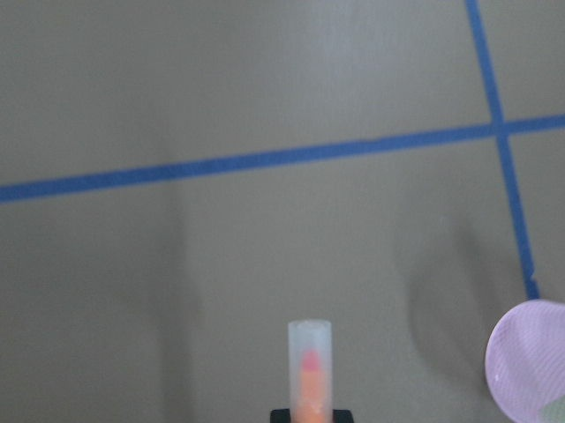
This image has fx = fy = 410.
Question: How far is it from the surface at 138,289 over to the surface at 562,137 (cm)? Round it. Just the number.
Answer: 31

Question: please estimate depth for the surface at 523,76
Report lengths in cm. Round it. Just the number.
Answer: 30

Question: what depth is the surface at 562,137 at
Report lengths in cm. Round it. Just the number.
Answer: 30

Question: I want to know how far the surface at 138,289 is from the camera. Report lengths in cm. Round it. Just the number.
Answer: 25

Question: the depth at the surface at 88,146 (cm)? Round it. Just the number.
Answer: 25

Question: What's the range from the camera to the surface at 245,200 (cm)? Round it. Just the number.
Answer: 26

Question: What's the depth to the surface at 523,383 (cm)? Round it. Just the number.
Answer: 26

Question: Check whether the distance from the camera to the surface at 254,208 is below 20 centimetres.
Answer: Nope.

